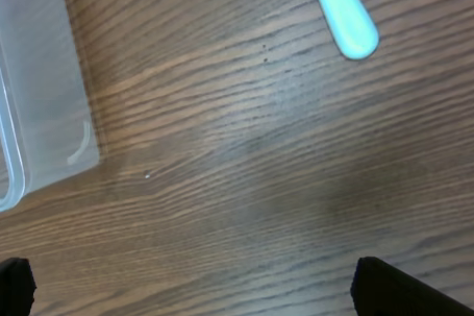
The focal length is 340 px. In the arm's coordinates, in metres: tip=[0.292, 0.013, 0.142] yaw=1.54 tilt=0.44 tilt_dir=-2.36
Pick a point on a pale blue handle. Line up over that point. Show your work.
Pale blue handle: at (352, 25)
Spot straight below the gripper: (259, 172)
Gap right in the image ≈ 0.053 m
Gap up in the image ≈ 0.094 m
Image right, in the arm's axes = (cos(yaw), sin(yaw)) = (cos(1.54), sin(1.54)) = (0.031, 1.000)
Image up, in the arm's axes = (-sin(yaw), cos(yaw)) = (-1.000, 0.031)
Move = gap right · image right + gap up · image up = 0.053 · (0.031, 1.000) + 0.094 · (-1.000, 0.031) = (-0.092, 0.056) m
New position = tip + move = (0.292, 0.013) + (-0.092, 0.056) = (0.200, 0.069) m
Distance to move = √((-0.092)² + 0.056²) = 0.108 m
Lined up before the move (within 0.02 m)? 0.108 ≥ 0.02, so no
